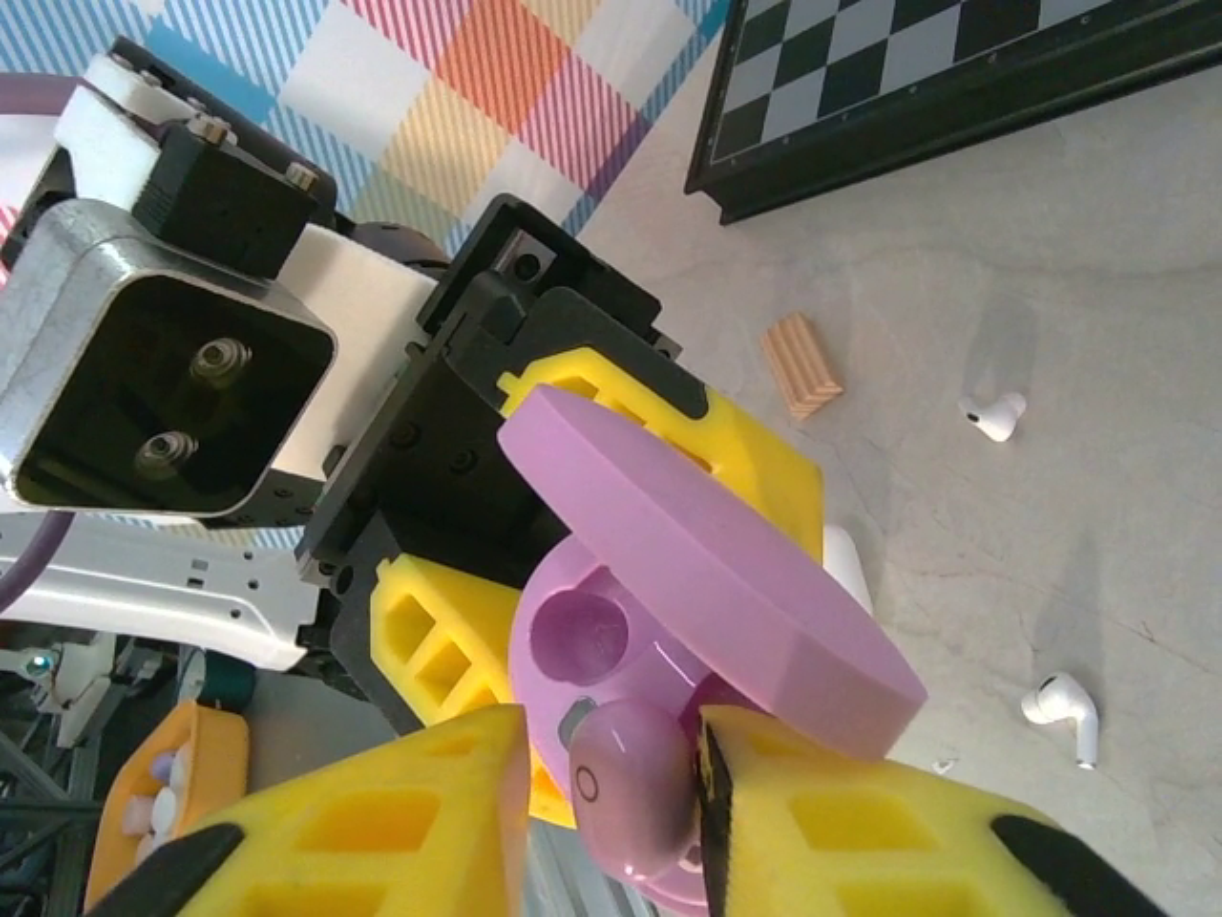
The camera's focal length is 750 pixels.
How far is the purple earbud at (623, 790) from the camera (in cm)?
8.6
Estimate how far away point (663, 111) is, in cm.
64.3
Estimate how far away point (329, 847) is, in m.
0.066
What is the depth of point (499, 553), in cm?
17.1
